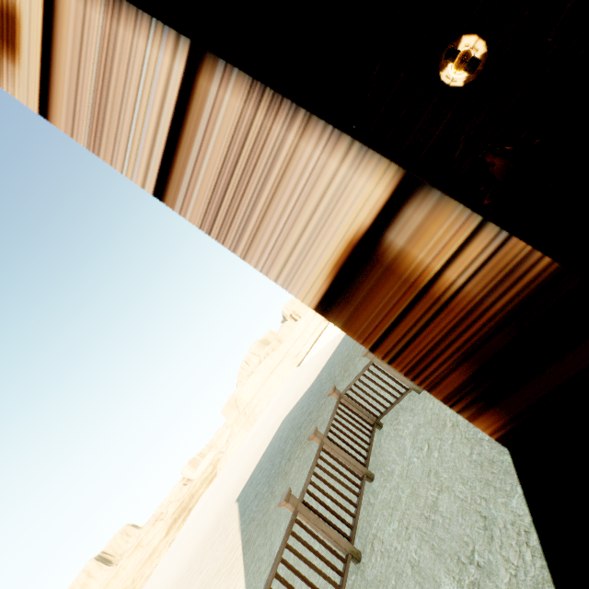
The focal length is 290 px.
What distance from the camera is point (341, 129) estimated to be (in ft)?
11.9

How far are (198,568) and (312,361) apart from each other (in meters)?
26.0

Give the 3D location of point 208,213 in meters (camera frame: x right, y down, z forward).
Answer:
(-0.12, -0.11, 0.41)

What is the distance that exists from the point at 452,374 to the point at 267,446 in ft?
72.4

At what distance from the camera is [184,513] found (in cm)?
7725

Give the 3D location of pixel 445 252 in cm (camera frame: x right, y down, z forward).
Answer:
(16, -5, 32)

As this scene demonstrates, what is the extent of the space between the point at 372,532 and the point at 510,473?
1866 millimetres

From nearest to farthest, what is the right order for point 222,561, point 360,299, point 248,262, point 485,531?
point 360,299 → point 248,262 → point 485,531 → point 222,561

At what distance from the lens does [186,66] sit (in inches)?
14.1

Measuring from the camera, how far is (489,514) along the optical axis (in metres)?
2.17

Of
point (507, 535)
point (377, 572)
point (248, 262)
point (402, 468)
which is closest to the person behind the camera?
point (248, 262)

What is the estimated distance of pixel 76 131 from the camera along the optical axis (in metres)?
0.45

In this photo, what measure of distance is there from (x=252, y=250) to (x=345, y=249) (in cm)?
13

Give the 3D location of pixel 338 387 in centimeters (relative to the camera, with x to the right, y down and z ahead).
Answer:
(157, 337, 1061)

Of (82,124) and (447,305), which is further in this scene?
(82,124)

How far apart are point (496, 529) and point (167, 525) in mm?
99544

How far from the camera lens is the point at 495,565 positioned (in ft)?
6.25

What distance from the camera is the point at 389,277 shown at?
1.14ft

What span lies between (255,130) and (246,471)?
25.9 meters

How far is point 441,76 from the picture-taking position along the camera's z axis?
121 inches

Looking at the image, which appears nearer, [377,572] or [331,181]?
[331,181]

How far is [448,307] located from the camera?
0.33 metres

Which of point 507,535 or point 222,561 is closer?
point 507,535
